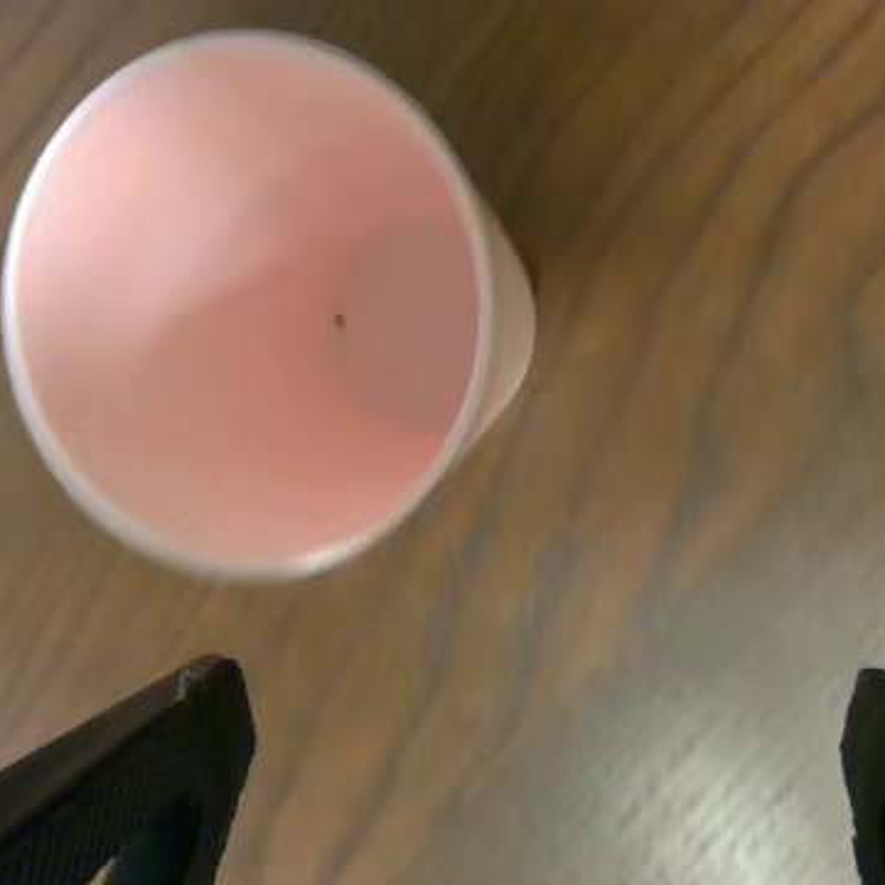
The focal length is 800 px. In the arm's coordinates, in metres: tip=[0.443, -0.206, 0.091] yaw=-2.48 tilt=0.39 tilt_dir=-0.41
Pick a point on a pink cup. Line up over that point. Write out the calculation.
Pink cup: at (350, 333)
Going straight down, the gripper lands at: (617, 550)
Error right in the image ≈ -0.066 m
Error up in the image ≈ 0.052 m
Image right, in the arm's axes = (cos(yaw), sin(yaw)) = (cos(-2.48), sin(-2.48)) = (-0.789, -0.614)
Image up, in the arm's axes = (-sin(yaw), cos(yaw)) = (0.614, -0.789)
Move = error right · image right + error up · image up = -0.066 · (-0.789, -0.614) + 0.052 · (0.614, -0.789) = (0.084, -0.001) m
New position = tip + move = (0.443, -0.206) + (0.084, -0.001) = (0.527, -0.207) m
Length of the move = √(0.084² + (-0.001)²) = 0.084 m
Lined up already (within 0.02 m)? 0.084 ≥ 0.02, so no
